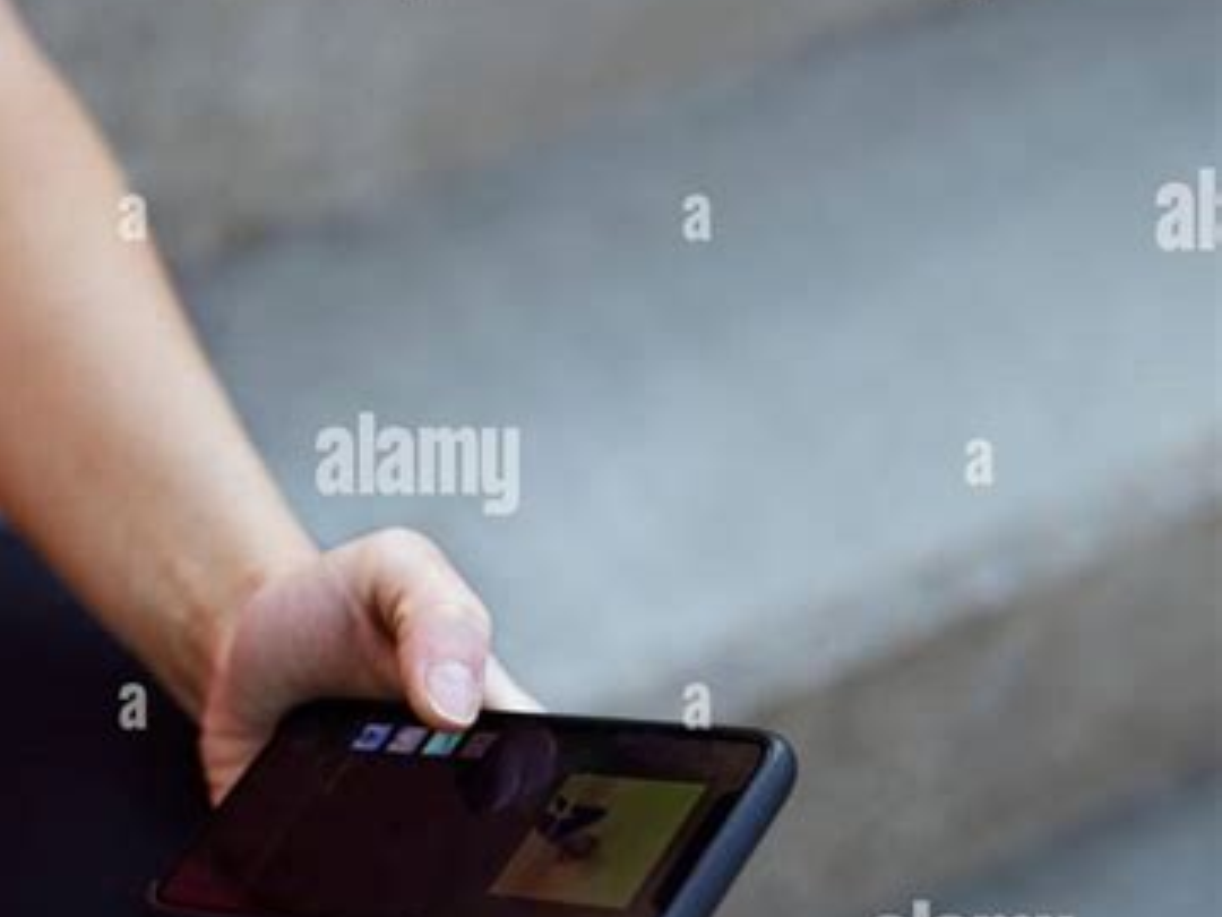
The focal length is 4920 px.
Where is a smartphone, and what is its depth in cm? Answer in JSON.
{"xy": [483, 847], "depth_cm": 114.1}
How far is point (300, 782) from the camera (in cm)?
118.1
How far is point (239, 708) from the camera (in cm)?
122.8
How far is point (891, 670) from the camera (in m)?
1.588
